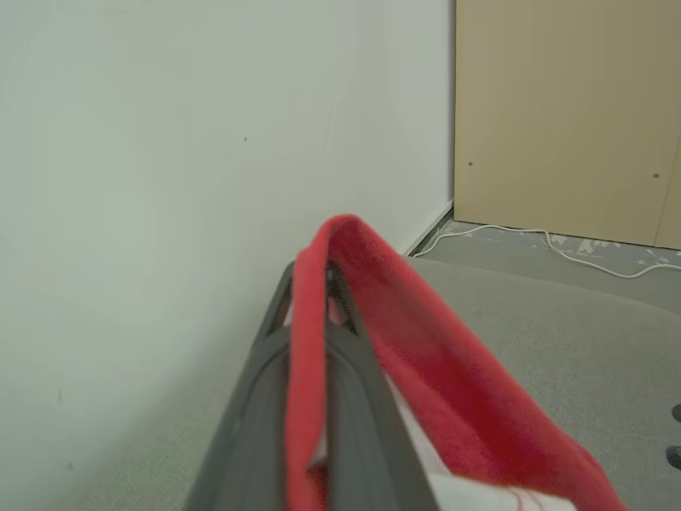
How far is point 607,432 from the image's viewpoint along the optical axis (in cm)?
36.1

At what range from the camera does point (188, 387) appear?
43.1cm

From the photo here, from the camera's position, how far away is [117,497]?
0.302 metres

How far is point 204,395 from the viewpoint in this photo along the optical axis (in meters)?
0.407

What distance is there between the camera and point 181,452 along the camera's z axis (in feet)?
1.118

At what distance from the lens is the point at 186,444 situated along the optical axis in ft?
1.146

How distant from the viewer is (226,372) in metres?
0.444
